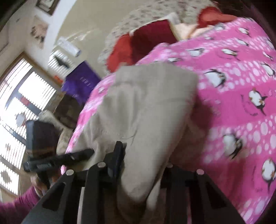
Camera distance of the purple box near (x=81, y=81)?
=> 71.8 cm
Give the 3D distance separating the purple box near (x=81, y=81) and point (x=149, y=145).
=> 81.2 cm
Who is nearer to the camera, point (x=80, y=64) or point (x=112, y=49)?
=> point (x=80, y=64)
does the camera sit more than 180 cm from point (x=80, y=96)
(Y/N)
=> N
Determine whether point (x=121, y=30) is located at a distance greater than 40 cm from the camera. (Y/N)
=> Y
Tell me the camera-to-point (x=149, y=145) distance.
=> 9.7 cm
